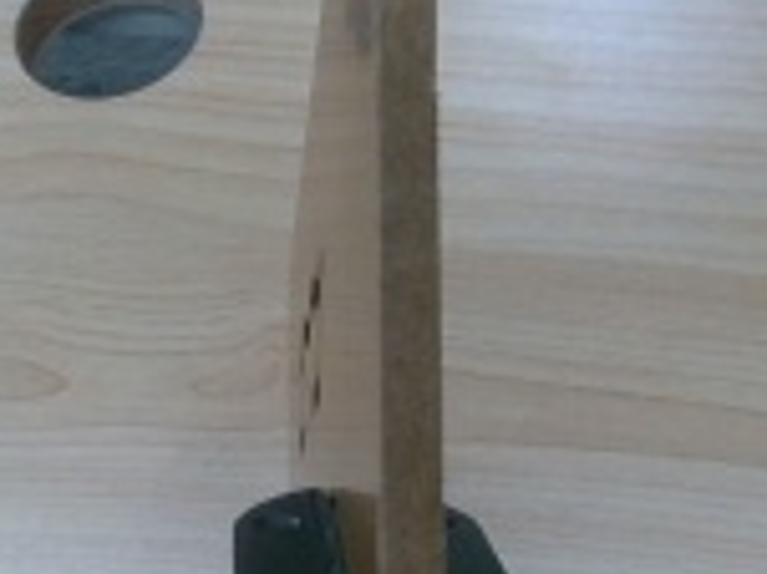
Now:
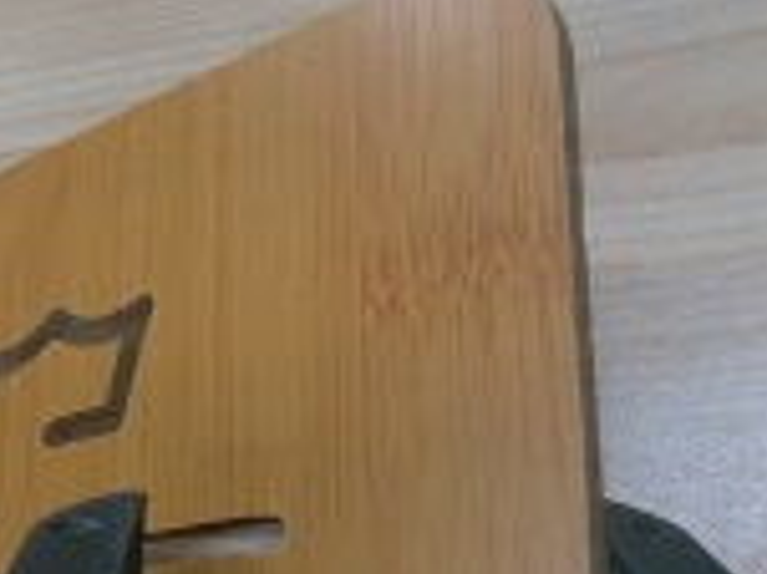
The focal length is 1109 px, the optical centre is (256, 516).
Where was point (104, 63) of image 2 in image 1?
[547, 327]
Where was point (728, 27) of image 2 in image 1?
out of view
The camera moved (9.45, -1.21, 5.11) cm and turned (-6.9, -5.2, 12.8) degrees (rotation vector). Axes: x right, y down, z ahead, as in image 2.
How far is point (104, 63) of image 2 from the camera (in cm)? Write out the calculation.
Same point in image 1: (547, 327)
Lens distortion: small
With the camera's turn undone = (547, 327) rotated by (6.9, 5.2, -12.8) degrees = (600, 104)
Parallax in x = 600 - 104 = 496 px
Pixels from centre = 600 - 256 = 344 px
Depth = (focal length * move right - pixels from centre * move ahead) / parallax = (1109 * 9.45 - 344 * 5.11) / 496 = (10480.05 - 1757.84) / 496 = 8722.21 / 496 = 17.6 cm
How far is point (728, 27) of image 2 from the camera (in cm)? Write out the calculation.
Same point in image 1: out of view, so can't triangulate
Depth ≈ 15.0 cm
